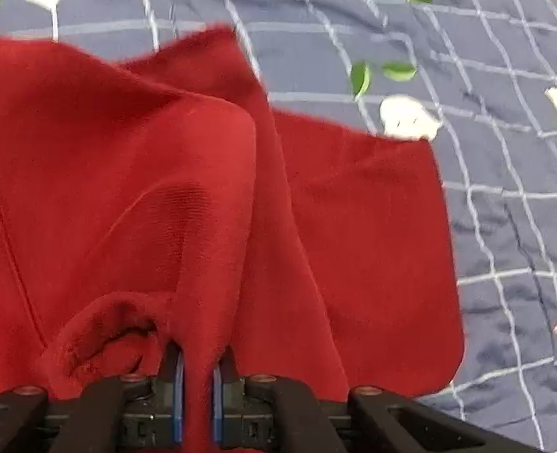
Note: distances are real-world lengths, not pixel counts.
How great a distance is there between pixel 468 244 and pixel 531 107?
0.595 ft

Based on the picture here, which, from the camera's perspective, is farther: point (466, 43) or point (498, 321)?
point (466, 43)

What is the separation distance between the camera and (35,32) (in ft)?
0.945

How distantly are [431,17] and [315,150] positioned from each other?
220mm

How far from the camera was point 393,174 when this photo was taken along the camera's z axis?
26.8cm

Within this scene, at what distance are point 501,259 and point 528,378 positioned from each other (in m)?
0.083

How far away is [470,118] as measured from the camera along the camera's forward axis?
0.357 metres

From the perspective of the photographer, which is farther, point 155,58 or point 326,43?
point 326,43

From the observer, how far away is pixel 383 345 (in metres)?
0.243

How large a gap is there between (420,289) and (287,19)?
0.221 metres

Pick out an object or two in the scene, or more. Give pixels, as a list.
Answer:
- small red garment (77, 206)

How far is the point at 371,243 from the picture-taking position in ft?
0.847

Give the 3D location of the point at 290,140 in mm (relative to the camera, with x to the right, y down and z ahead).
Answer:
(8, -50, 281)

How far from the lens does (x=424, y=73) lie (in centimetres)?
36.0

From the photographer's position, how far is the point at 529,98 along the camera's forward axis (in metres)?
0.396

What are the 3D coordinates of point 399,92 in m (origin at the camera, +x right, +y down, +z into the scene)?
(0.091, -0.098, 0.341)

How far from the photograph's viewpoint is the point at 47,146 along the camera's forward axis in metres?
0.184

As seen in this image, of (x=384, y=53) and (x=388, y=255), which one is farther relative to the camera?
(x=384, y=53)
